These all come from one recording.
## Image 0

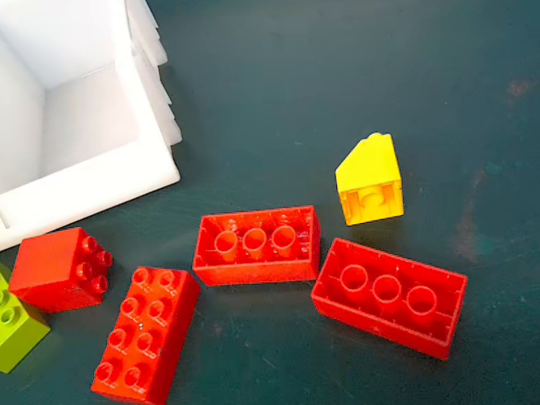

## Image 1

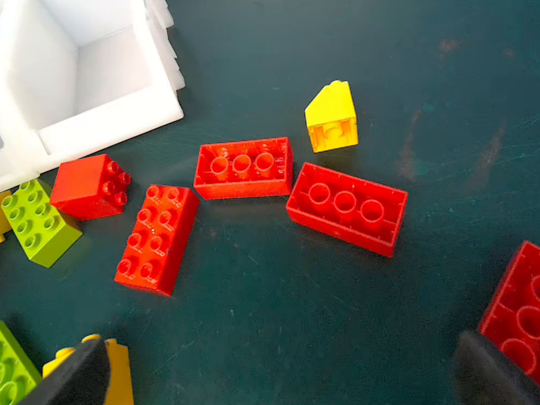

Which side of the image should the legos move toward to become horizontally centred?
right
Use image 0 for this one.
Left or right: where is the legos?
left
